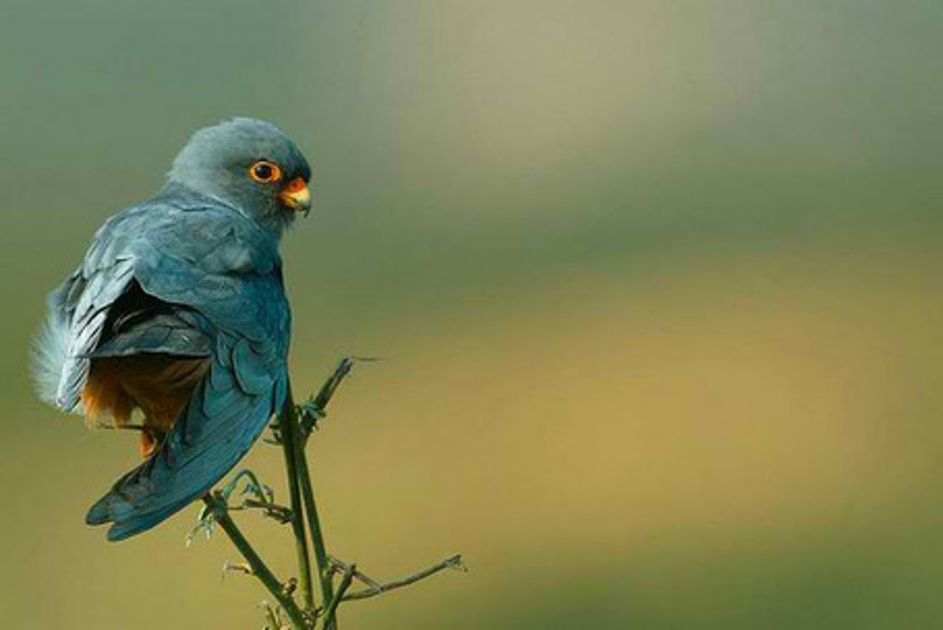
From the camera, how far is pixel (x=146, y=488)? Answer in a sentence. Pixel (x=146, y=488) sits about 1.16 metres away.
Can you tell how far the bird is from the camera? Tell me briefly. Somewhere near 1.34 metres.
Does pixel (x=208, y=376) fall at a range of less than 0.6 metres from the camera? nope
Measure how far pixel (x=208, y=376) and the bird at (x=183, y=322) are from each other. Answer in a sentence. The distance is about 0.04 metres.
what depth is pixel (x=129, y=367) at
Answer in a sentence. Its depth is about 1.32 metres.
Looking at this photo, what's the depth of pixel (x=197, y=359)? Answer in a sentence. It's 1.33 metres away.
